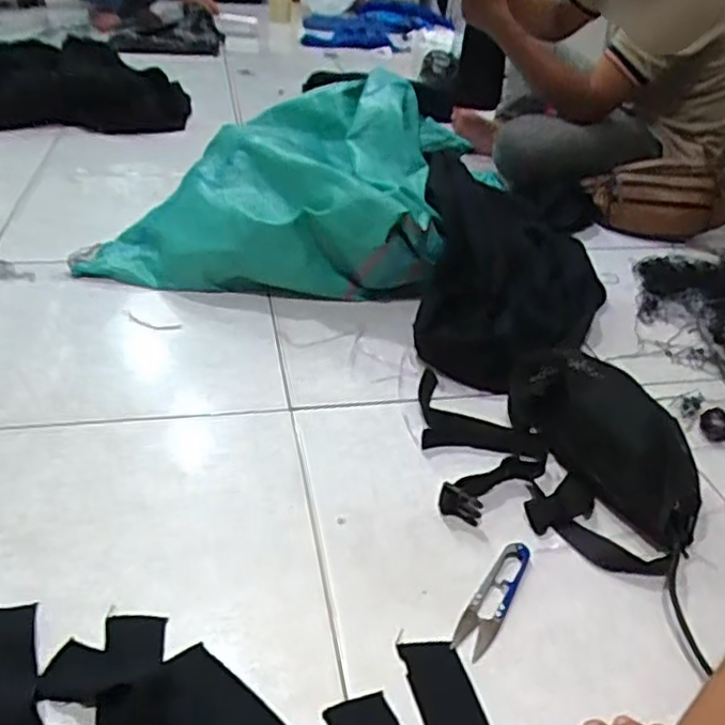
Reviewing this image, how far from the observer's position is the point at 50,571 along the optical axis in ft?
1.809

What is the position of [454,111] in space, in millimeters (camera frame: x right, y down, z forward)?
(206, -560, 1553)

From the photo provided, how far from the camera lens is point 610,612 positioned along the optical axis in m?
0.559

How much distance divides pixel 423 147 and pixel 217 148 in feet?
1.041

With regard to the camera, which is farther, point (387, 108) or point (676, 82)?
point (676, 82)

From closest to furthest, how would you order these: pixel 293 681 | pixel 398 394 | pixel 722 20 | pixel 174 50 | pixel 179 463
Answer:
pixel 293 681 → pixel 179 463 → pixel 398 394 → pixel 722 20 → pixel 174 50

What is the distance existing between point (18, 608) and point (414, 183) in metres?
0.736

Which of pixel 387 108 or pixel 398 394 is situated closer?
pixel 398 394

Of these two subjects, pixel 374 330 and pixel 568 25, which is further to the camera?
pixel 568 25

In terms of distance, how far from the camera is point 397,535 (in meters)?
0.607

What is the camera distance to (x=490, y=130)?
4.981ft

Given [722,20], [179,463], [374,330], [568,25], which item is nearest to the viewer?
[179,463]

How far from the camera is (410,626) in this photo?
52.7 cm

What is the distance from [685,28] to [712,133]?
24.2cm

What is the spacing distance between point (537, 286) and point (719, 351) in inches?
9.77

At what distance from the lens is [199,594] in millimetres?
538

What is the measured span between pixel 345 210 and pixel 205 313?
233 millimetres

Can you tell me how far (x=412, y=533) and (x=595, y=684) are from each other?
184 millimetres

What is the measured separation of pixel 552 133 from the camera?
126.4 centimetres

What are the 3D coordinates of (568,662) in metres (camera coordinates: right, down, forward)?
(0.153, 0.223, 0.517)

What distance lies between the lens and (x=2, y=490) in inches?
24.35

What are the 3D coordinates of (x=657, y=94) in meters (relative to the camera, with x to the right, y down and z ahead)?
(0.537, -0.488, 1.268)

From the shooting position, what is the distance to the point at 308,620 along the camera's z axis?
52.8cm
